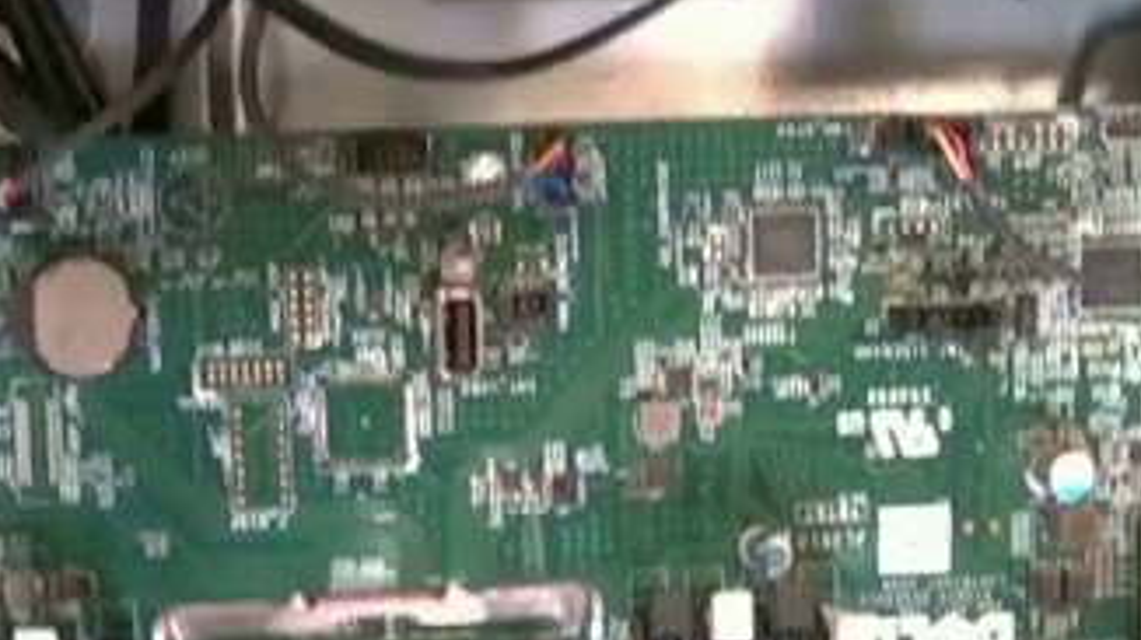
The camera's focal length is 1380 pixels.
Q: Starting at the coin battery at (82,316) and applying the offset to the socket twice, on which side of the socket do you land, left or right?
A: Right.
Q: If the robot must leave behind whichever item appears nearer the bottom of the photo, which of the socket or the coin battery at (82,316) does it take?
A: The coin battery.
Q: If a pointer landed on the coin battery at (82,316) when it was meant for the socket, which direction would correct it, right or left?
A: Right.
